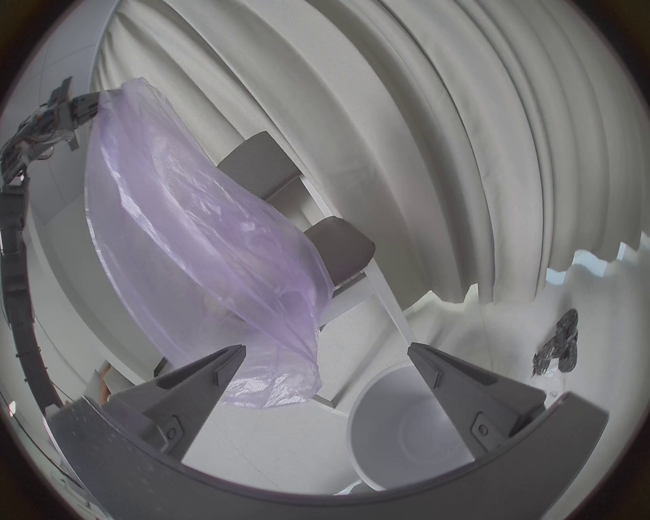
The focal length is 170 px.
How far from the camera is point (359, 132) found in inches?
14.06

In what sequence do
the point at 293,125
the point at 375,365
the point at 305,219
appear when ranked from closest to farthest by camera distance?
the point at 293,125 < the point at 375,365 < the point at 305,219

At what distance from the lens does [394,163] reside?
1.148 ft

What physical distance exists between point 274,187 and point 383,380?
0.59 metres

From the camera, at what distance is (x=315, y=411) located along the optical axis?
1.619 ft

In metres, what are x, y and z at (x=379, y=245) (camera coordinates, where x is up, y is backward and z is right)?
(0.043, -0.485, 0.154)

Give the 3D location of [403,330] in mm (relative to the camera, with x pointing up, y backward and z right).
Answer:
(-156, -358, 175)

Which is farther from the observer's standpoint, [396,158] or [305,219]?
[305,219]

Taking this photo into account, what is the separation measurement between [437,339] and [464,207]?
0.40 metres

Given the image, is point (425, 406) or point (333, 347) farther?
point (333, 347)

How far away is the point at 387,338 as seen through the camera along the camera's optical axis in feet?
1.92

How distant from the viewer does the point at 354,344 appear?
64.9 centimetres

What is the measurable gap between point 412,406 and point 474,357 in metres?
0.22

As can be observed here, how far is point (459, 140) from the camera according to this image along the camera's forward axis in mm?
225

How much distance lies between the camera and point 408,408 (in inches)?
13.56

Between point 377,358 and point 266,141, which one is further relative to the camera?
point 377,358

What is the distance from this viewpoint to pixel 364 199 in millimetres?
422

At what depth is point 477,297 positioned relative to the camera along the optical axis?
1.552 ft

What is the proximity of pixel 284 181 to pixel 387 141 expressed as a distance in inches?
13.24

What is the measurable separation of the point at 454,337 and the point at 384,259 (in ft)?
1.09

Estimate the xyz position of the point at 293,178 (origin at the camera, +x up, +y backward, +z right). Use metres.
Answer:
(0.266, -0.534, -0.103)

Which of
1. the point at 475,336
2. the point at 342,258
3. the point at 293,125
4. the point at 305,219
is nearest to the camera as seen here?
the point at 342,258

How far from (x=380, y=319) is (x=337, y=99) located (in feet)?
2.41
